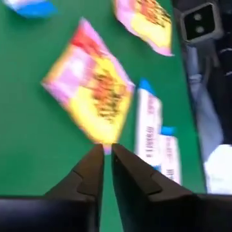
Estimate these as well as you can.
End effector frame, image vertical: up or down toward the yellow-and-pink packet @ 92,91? up
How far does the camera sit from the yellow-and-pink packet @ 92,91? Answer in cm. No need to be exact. about 15 centimetres
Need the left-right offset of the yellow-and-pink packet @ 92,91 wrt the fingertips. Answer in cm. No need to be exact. left by 1 centimetre
